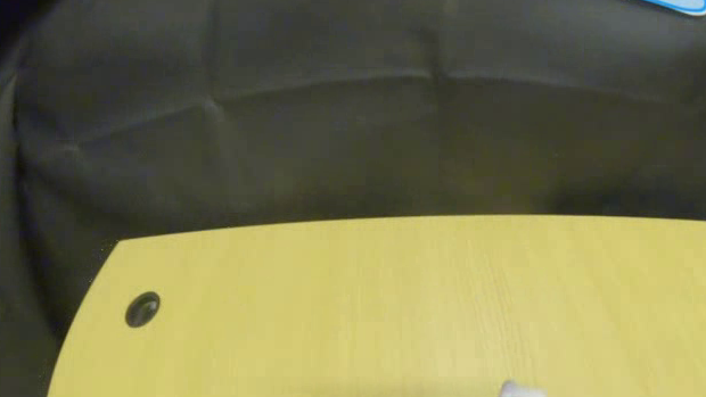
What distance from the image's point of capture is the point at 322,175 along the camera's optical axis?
1.814 feet

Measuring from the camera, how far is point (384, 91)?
49.2 cm

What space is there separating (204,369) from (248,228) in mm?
252

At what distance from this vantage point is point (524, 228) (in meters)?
0.44

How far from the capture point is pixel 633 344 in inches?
9.76

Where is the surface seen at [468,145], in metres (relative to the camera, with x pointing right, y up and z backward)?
(0.161, 0.093, -0.508)

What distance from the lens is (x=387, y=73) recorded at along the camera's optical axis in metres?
0.48

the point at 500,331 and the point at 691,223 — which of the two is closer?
the point at 500,331

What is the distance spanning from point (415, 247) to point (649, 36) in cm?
51.7

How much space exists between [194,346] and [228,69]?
0.42 metres

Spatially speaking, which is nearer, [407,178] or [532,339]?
[532,339]

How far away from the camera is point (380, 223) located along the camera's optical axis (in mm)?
486

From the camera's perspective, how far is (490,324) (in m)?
0.31

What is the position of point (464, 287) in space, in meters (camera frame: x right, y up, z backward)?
(0.116, -0.106, -0.360)

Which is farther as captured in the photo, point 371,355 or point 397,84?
point 397,84

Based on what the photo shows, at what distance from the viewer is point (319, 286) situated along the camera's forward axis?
397 millimetres

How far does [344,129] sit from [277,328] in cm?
31.6

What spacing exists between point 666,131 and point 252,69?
65.1 cm

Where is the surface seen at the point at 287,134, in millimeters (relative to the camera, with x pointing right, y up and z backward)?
(-100, 109, -533)

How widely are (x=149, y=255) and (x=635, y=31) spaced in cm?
82.8

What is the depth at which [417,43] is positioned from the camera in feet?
1.50
